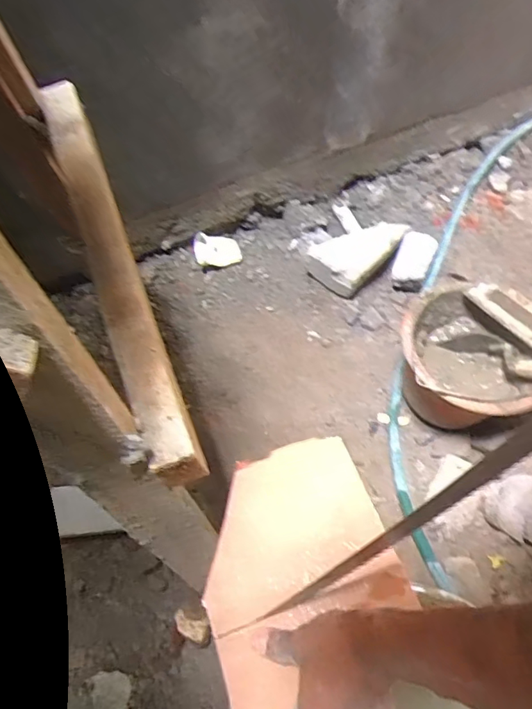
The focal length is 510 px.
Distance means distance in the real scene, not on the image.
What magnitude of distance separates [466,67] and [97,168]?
912 mm

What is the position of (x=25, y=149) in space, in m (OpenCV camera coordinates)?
(-0.325, -0.277, 0.688)

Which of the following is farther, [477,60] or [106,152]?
[477,60]

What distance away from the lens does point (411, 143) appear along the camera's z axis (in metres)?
1.183

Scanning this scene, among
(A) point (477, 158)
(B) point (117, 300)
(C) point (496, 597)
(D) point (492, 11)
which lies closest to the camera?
(B) point (117, 300)

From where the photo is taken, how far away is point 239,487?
51.1 centimetres

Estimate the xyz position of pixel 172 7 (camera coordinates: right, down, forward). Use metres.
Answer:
(-0.130, -0.483, 0.709)

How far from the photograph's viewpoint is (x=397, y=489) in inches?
33.92

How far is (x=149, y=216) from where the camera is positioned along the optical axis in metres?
1.036

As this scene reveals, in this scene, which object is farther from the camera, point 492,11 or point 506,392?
point 492,11

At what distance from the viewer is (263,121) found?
3.120 feet

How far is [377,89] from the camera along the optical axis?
101.1 cm

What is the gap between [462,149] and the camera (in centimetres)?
127.9

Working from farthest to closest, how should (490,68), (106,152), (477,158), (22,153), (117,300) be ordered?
(477,158)
(490,68)
(106,152)
(22,153)
(117,300)

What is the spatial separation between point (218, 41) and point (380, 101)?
0.396 meters

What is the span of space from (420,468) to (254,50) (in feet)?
2.481

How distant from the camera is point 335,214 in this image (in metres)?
1.175

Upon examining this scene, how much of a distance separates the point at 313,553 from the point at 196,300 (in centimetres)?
73.9

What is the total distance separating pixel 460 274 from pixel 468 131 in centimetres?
41.4

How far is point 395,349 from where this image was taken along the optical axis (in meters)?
1.017

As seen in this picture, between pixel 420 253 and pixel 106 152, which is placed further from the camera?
pixel 420 253

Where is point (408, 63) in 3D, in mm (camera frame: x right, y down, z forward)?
(279, -571, 999)

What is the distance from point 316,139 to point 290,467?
766 mm
